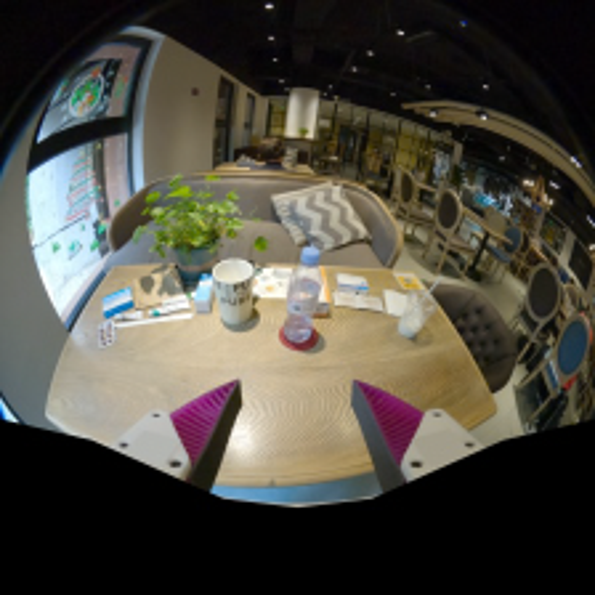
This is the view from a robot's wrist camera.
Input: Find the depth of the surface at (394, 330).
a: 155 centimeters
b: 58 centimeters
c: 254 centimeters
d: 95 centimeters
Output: b: 58 centimeters
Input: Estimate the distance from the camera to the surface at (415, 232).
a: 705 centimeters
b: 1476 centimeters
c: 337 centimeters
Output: c: 337 centimeters
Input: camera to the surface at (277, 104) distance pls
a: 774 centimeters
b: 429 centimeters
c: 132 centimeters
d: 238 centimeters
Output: b: 429 centimeters
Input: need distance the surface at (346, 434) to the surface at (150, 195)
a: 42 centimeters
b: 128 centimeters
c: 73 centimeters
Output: c: 73 centimeters
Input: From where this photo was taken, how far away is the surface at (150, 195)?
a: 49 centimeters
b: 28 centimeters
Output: a: 49 centimeters
